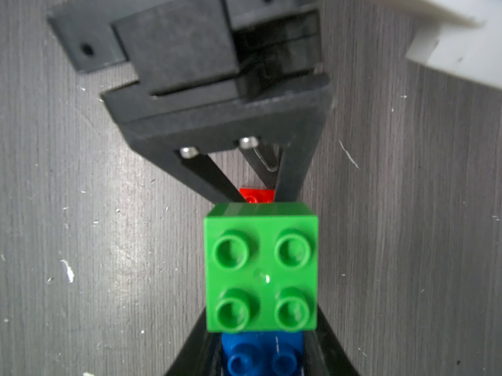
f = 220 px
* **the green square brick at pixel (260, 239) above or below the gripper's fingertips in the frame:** above
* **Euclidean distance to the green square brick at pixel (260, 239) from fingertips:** 4.5 cm
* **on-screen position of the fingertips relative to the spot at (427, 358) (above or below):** above
